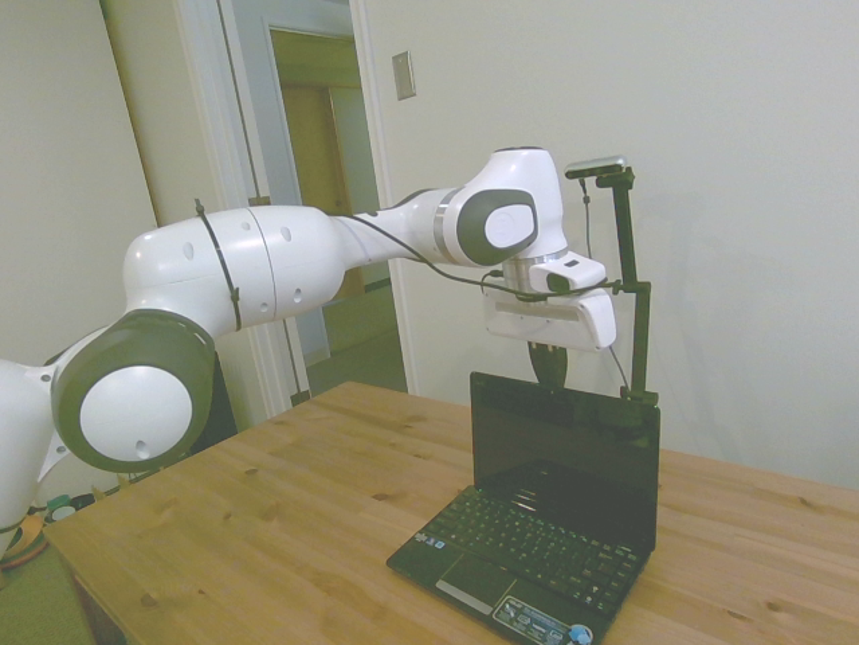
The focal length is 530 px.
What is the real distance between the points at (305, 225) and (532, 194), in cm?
27.1
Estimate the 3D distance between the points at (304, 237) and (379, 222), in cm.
18.5
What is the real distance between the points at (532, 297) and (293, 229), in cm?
33.1
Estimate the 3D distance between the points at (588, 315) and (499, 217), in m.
0.160
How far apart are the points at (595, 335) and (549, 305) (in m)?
0.073
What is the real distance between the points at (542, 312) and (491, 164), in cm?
20.0
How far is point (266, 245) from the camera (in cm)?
45.8
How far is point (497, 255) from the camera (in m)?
0.595
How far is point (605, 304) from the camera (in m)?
0.634
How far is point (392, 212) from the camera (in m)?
0.656
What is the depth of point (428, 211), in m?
0.626
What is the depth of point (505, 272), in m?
0.681
